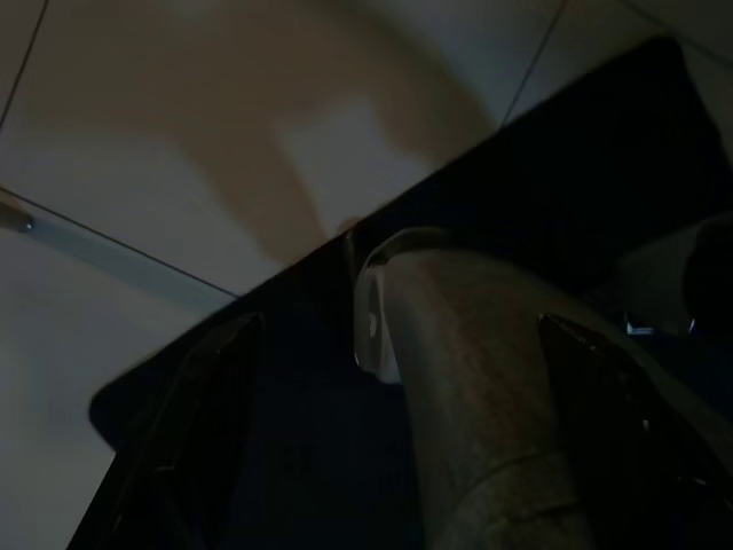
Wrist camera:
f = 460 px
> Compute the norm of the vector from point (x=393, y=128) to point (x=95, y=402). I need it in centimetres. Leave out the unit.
53.6
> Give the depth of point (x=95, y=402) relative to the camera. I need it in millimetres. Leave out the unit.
605
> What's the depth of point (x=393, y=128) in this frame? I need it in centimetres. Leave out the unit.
59.1
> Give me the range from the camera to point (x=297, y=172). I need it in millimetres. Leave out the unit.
595
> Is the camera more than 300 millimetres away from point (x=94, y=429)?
Yes.
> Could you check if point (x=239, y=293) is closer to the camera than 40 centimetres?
No.
